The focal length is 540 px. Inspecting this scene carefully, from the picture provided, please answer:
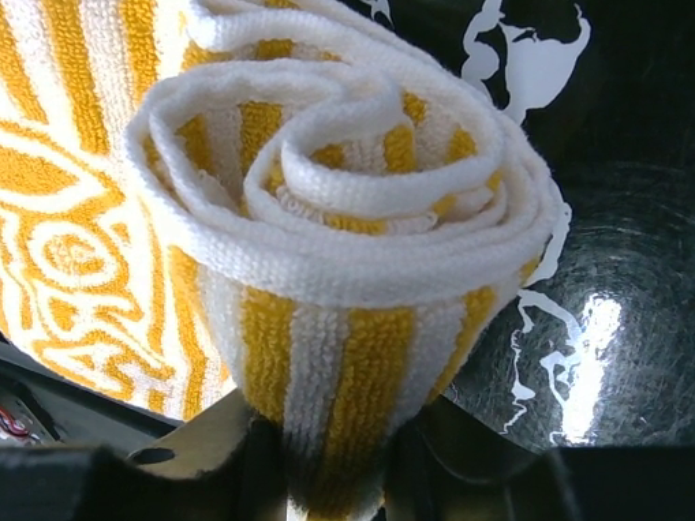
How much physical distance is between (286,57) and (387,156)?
29mm

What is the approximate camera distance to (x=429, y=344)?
0.270ft

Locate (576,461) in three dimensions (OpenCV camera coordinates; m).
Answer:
(0.015, 0.013, 0.034)

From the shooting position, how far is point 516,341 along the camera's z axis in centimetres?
15.1

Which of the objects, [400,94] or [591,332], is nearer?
[400,94]

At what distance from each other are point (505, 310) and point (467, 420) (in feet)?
0.205

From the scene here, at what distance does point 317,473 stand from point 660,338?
8.9 cm

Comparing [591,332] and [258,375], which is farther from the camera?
[591,332]

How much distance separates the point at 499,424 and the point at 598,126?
108 millimetres

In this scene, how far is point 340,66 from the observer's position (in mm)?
93

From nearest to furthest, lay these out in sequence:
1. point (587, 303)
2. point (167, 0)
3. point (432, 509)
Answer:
point (432, 509) < point (167, 0) < point (587, 303)

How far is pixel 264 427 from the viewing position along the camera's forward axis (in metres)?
0.089

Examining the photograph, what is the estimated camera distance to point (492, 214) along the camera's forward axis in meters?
0.083

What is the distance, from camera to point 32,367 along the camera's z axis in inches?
15.18

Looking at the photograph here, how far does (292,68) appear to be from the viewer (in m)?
0.093

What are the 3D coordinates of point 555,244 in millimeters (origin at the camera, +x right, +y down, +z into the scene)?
(49, -4, 127)

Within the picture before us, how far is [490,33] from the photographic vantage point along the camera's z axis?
105 millimetres

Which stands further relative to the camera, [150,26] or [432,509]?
[150,26]

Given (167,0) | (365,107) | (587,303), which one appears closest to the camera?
(365,107)

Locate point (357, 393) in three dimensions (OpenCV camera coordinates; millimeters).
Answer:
(2, 22, 88)

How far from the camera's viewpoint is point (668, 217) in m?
0.111

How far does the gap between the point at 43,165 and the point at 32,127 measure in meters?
0.015

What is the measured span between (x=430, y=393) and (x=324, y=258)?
0.036m
